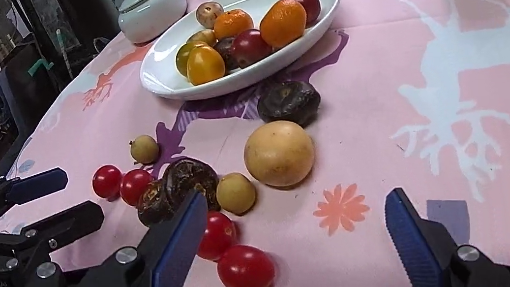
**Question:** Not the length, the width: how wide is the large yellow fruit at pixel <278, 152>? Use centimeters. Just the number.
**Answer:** 4.5

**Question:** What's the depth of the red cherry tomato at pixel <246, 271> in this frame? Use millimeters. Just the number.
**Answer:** 139

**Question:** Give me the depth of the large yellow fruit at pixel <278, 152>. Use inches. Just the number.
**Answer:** 7.2

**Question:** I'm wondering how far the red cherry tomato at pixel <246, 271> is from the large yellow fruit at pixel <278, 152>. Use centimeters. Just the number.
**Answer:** 7.3

